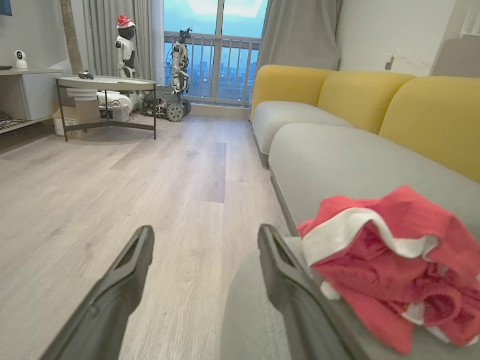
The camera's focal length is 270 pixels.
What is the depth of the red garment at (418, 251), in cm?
27.2
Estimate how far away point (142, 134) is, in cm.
247.9
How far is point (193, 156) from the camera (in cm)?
204.1
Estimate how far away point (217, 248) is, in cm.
102.6
